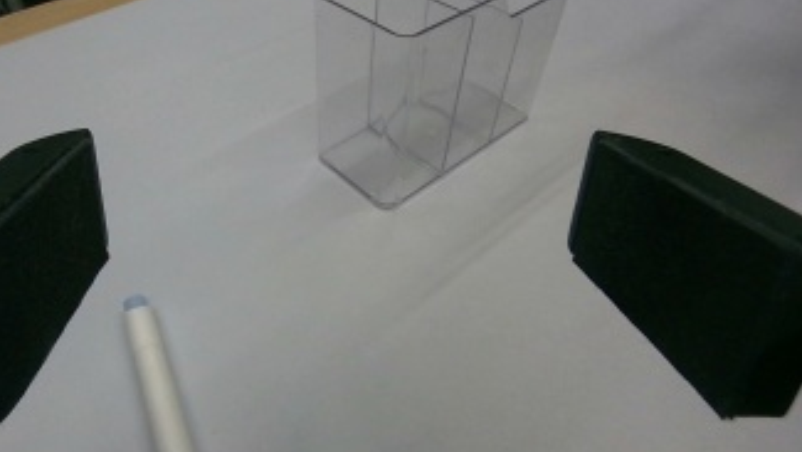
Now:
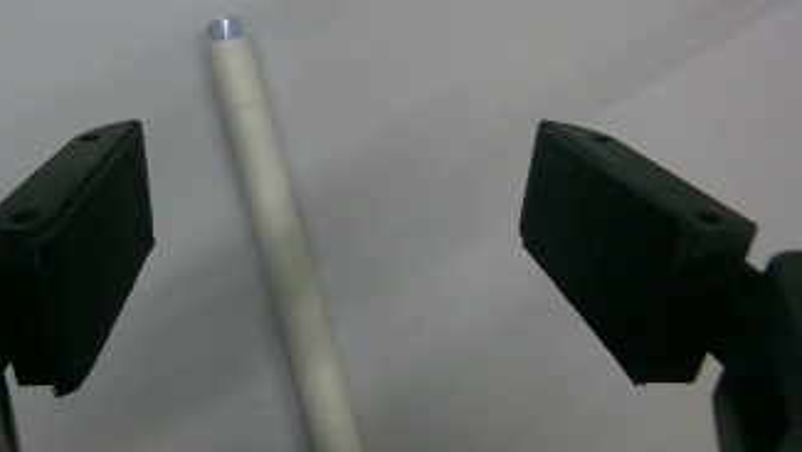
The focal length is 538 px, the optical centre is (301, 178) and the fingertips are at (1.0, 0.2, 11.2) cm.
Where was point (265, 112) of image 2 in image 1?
[160, 351]
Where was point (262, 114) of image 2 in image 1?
[158, 352]
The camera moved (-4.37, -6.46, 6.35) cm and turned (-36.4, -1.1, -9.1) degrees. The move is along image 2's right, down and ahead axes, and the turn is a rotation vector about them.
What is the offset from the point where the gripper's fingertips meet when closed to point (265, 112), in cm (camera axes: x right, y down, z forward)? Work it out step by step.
In image 1: (160, 351)
Lens distortion: small
With the camera's turn undone = (160, 351) rotated by (36.4, 1.1, 9.1) degrees = (171, -26)
Parallax in y = -26 − 112 = -138 px
Pixels from centre = -26 − 178 = -204 px
Depth = (focal length × move down − pixels from centre × move ahead) / parallax = (538 × (-6.46) − (-204) × 6.35) / (-138) = (-3475.48 − (-1295.4)) / (-138) = -2180.08 / (-138) = 15.8 cm
Right of the camera = (x − centre x) × depth / focal length = (265 − 301) × 15.8 / 538 = -1.1 cm
Down from the camera = (y − centre y) × depth / focal length = (112 − 178) × 15.8 / 538 = -1.9 cm
Offset = (right, down, depth) − fingertips = (-1.1, -1.9, 15.8) − (1.0, 0.2, 11.2) = (-2.1, -2.1, 4.6) cm
Between the fingers? no
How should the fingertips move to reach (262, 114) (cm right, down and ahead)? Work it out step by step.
In image 1: (158, 352)
Lens distortion: small
With the camera's turn undone = (158, 352) rotated by (36.4, 1.1, 9.1) degrees = (169, -25)
Parallax in y = -25 − 114 = -139 px
Pixels from centre = -25 − 178 = -203 px
Depth = (focal length × move down − pixels from centre × move ahead) / parallax = (538 × (-6.46) − (-203) × 6.35) / (-139) = (-3475.48 − (-1289.05)) / (-139) = -2186.43 / (-139) = 15.7 cm
Right of the camera = (x − centre x) × depth / focal length = (262 − 301) × 15.7 / 538 = -1.1 cm
Down from the camera = (y − centre y) × depth / focal length = (114 − 178) × 15.7 / 538 = -1.9 cm
Offset = (right, down, depth) − fingertips = (-1.1, -1.9, 15.7) − (1.0, 0.2, 11.2) = (-2.1, -2.1, 4.5) cm
Between the fingers? no
